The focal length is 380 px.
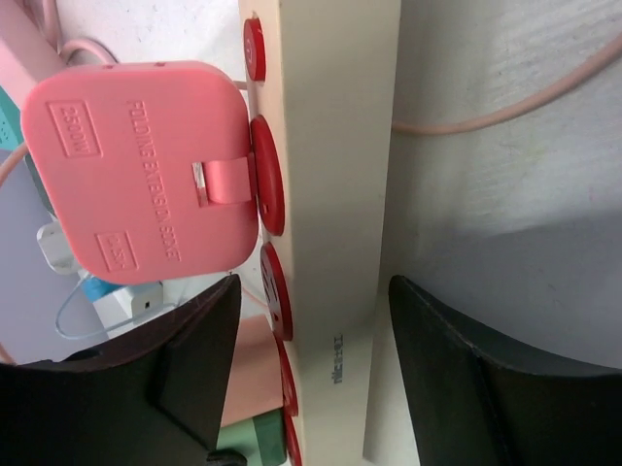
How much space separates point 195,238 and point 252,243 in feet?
0.062

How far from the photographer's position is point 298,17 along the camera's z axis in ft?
0.258

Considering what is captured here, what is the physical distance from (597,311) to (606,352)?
13mm

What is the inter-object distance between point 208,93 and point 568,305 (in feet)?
0.376

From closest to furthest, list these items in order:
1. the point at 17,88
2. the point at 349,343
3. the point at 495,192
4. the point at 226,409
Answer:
the point at 495,192, the point at 349,343, the point at 226,409, the point at 17,88

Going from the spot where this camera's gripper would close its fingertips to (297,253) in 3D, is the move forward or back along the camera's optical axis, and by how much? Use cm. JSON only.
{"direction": "back", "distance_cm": 4.3}

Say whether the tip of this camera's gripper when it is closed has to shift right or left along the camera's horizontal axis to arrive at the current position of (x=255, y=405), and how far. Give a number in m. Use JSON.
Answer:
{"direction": "left", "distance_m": 0.025}

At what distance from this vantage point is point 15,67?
0.261m

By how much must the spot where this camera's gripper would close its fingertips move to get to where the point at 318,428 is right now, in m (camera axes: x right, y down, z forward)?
(0.001, 0.057, 0.001)

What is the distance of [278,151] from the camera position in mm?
98

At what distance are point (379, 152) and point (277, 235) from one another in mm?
38

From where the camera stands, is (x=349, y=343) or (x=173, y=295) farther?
(x=173, y=295)

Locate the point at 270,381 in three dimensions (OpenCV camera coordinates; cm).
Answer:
(-2.0, 5.8, 15.7)

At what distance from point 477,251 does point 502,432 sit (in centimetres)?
6.7

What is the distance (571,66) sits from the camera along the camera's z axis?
0.087 m

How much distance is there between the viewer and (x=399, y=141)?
0.413 ft

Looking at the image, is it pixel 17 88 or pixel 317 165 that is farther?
pixel 17 88

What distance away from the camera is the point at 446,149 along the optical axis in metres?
0.115

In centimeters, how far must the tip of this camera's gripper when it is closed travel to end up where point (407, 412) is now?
8.0

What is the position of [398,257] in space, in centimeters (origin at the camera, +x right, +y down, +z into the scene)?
(3.0, 0.7, 14.5)

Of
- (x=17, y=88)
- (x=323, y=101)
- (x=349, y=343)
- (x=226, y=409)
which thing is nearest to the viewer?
(x=323, y=101)

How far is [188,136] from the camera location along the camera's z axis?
0.335 ft

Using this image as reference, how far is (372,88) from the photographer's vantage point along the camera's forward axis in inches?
3.52

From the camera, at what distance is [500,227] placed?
113 millimetres

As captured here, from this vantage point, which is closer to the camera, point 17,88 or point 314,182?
point 314,182

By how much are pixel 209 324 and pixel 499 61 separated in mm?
104

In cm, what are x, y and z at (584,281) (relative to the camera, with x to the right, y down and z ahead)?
(7.1, 1.1, 10.1)
